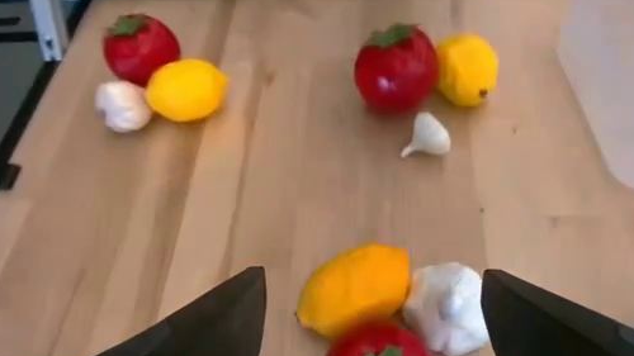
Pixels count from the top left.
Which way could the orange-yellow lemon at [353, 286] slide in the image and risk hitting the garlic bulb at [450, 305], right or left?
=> Right.
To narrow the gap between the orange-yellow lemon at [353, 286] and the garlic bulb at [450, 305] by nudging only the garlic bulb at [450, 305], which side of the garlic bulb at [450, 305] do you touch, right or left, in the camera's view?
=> Right.
